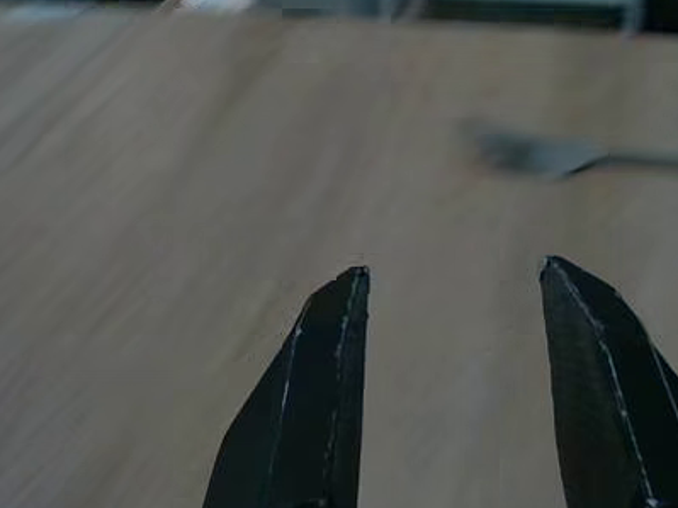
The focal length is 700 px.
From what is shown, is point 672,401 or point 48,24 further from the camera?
point 48,24

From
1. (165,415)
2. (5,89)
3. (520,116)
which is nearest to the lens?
(165,415)

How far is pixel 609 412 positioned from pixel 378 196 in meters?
0.215

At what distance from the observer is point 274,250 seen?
10.95 inches

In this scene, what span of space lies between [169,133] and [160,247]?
0.076 metres

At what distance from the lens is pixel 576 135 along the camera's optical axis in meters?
0.289

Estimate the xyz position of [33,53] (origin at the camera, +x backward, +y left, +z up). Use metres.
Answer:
(-0.418, 0.181, 0.120)

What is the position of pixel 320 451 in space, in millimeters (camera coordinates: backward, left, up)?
(-71, 2, -20)

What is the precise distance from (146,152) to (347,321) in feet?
0.884

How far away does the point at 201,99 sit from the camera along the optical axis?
358 mm

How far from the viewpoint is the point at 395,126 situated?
0.313 meters

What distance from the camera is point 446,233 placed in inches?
10.43

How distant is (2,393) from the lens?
0.256 metres

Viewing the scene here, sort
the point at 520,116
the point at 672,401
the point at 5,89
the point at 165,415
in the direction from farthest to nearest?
the point at 5,89 > the point at 520,116 > the point at 165,415 > the point at 672,401

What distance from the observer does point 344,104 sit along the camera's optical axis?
0.331 meters

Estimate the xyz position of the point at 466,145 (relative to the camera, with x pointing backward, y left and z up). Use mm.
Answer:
(-296, -56, 48)

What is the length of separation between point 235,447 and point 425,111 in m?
0.260

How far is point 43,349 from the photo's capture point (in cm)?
26.6

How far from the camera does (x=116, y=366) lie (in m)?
0.255

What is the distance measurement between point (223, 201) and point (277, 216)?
2.9cm

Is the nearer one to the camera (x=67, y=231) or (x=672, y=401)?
(x=672, y=401)

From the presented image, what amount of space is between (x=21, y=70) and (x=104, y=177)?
130mm
